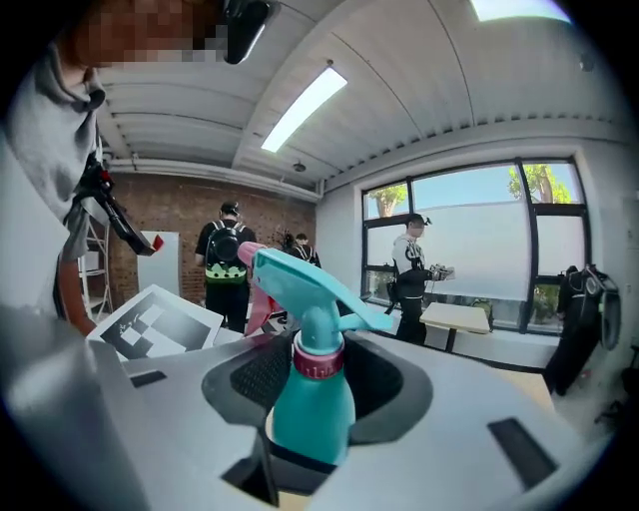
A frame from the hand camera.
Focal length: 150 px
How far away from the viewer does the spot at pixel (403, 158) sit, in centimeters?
Depth: 182.1 cm.
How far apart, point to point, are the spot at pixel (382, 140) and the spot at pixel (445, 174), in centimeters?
Around 109.6 cm, point to point.
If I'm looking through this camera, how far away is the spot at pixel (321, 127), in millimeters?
Estimated at 1601 mm.
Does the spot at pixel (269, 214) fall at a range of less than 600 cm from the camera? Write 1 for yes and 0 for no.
1
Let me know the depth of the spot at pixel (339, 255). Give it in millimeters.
The camera is 3024 mm from the spot at pixel (339, 255).
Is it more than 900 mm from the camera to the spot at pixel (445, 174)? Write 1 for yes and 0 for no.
1
